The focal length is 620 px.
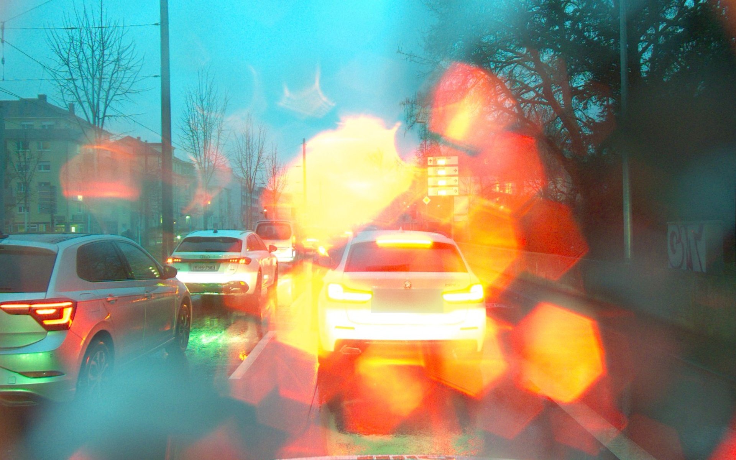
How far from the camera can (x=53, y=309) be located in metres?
4.53

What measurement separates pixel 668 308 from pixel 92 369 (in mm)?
8197

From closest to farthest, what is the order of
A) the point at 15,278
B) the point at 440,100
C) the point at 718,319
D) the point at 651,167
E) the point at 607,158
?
the point at 15,278, the point at 718,319, the point at 651,167, the point at 607,158, the point at 440,100

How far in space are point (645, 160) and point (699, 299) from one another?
5.31 meters

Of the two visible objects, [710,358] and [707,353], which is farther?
[707,353]

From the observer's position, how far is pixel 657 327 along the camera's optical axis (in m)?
9.58

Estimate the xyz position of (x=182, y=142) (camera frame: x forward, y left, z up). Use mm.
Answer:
(23978, 7433, 3091)

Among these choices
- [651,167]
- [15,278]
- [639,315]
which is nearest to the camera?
[15,278]

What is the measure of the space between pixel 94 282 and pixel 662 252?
39.4 feet

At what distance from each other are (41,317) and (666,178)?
1314cm

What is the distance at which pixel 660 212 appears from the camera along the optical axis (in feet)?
52.1

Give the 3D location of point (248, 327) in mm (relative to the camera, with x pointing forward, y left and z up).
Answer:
(11998, 2421, -1872)

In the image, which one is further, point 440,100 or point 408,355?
point 440,100

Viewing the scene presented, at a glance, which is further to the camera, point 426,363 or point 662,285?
point 662,285

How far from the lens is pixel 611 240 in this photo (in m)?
15.1

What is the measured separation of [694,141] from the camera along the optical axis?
9296 millimetres

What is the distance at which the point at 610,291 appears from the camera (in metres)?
11.7

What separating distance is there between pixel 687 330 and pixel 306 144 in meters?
54.4

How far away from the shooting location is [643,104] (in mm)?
13920

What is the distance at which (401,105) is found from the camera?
30.3 metres

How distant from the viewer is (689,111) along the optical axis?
35.6 feet

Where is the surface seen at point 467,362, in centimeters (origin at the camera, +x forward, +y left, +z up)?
(607, -91, -128)

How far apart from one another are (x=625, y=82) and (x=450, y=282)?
8175 millimetres
